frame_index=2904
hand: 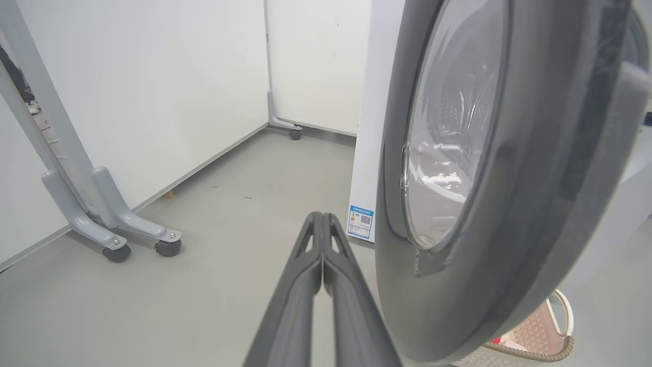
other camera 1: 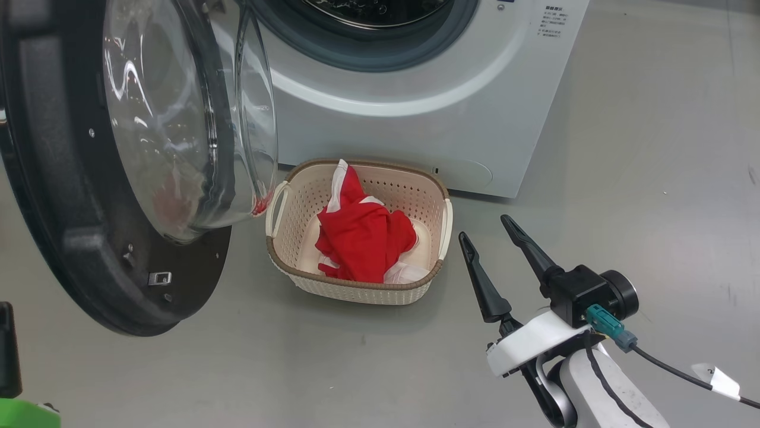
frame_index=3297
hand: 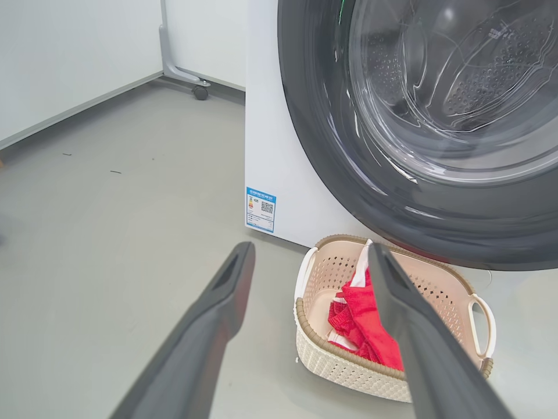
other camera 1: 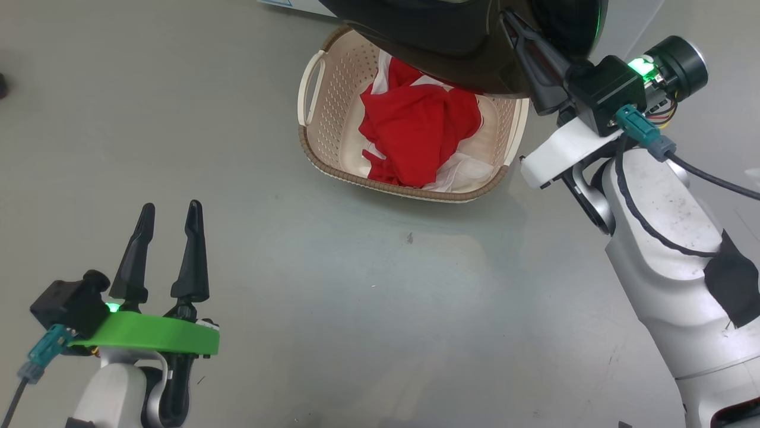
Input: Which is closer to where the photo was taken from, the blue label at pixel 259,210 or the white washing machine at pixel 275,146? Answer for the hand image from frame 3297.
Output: white washing machine
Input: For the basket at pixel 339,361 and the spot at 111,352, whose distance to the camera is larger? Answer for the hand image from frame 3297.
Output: spot at 111,352
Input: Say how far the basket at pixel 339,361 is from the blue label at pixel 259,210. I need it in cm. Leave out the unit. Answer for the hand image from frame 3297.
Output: 33.5
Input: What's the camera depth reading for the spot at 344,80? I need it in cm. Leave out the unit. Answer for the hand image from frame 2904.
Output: 105.3
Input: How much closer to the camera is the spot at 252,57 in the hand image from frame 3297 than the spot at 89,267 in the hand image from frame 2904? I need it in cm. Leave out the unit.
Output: 18.8
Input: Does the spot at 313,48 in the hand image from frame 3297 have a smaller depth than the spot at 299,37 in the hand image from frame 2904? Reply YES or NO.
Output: YES
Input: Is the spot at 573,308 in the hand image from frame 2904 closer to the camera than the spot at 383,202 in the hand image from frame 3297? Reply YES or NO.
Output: NO
